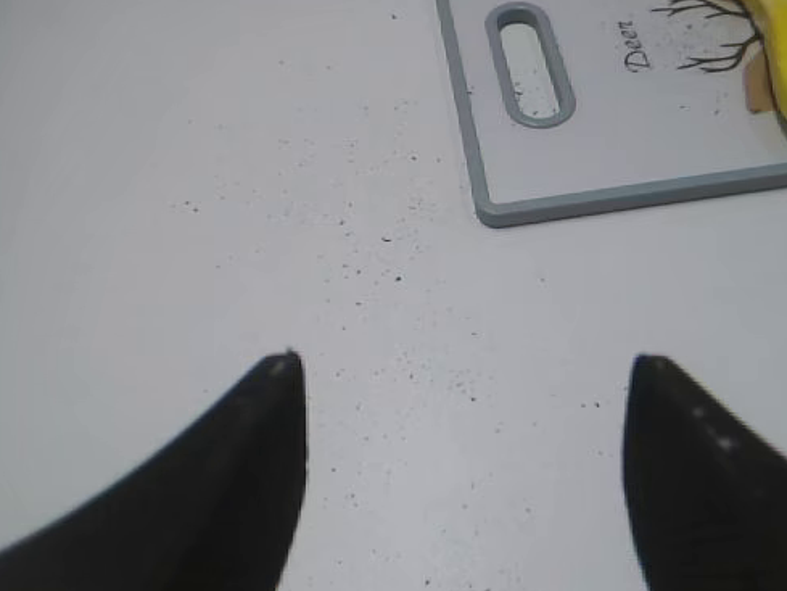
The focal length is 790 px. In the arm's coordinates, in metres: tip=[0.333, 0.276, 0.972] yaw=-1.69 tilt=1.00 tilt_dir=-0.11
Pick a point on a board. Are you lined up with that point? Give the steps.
Board: pixel (688, 115)
Spot straight below the gripper: below the image
Offset right in the image ~ 0.124 m
Offset up in the image ~ 0.257 m
Image right, in the arm's axes = (cos(yaw), sin(yaw)) = (cos(-1.69), sin(-1.69)) = (-0.119, -0.993)
Image up, in the arm's axes = (-sin(yaw), cos(yaw)) = (0.993, -0.119)
Move = offset right * image right + offset up * image up = 0.124 * (-0.119, -0.993) + 0.257 * (0.993, -0.119) = (0.240, -0.154) m
Goal = tip + move = (0.333, 0.276) + (0.240, -0.154) = (0.573, 0.122) m
Length of the move = sqrt(0.240**2 + (-0.154)**2) = 0.285 m
Lined up (within 0.02 m)? 0.285 >= 0.02, so no
